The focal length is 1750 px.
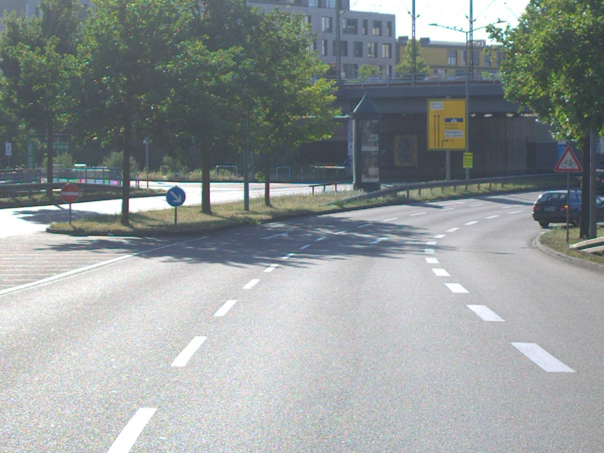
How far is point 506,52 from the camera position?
52686 millimetres

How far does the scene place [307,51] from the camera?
219ft

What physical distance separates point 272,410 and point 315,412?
37cm

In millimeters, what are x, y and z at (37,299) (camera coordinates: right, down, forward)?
(-3476, 952, 23042)

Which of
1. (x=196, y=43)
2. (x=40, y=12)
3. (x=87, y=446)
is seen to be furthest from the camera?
(x=40, y=12)

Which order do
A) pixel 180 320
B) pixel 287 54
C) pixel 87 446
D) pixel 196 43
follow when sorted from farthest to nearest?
pixel 287 54 > pixel 196 43 > pixel 180 320 > pixel 87 446

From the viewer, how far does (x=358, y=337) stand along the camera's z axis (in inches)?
731

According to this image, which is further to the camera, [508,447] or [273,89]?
[273,89]

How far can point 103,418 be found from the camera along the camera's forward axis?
38.2 feet

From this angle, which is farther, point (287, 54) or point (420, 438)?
point (287, 54)

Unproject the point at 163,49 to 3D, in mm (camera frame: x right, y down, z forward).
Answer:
(-4081, -5195, 51670)

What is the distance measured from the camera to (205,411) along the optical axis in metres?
12.1

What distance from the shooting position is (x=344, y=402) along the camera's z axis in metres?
12.8

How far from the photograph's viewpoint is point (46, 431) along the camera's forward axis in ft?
36.2

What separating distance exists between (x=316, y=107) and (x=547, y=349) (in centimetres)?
5745

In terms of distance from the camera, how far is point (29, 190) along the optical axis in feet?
244

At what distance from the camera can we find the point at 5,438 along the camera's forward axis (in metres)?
10.7

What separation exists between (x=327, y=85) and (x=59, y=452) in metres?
66.9

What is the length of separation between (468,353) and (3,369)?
4.64 m

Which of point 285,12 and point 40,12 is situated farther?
point 40,12

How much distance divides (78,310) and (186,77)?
30.5 meters

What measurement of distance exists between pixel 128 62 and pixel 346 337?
34.2m

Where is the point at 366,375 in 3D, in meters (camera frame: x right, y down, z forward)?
(0.55, 1.25, 14.76)
